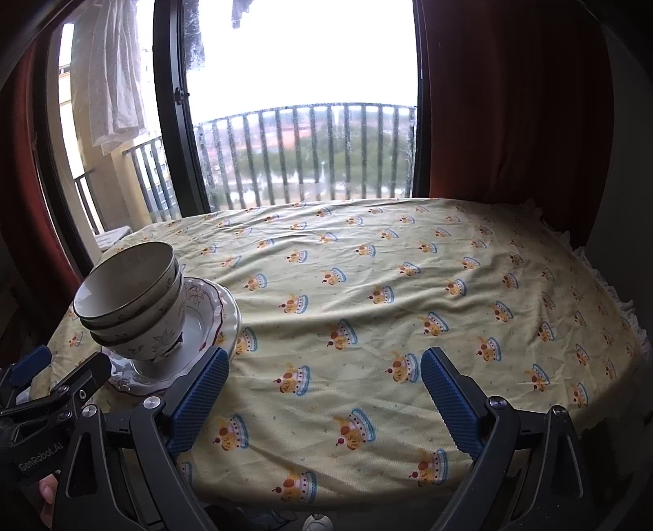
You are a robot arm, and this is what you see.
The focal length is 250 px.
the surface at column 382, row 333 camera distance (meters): 0.286
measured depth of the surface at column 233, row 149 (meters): 0.678
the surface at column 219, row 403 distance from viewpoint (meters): 0.220
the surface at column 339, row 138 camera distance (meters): 0.680
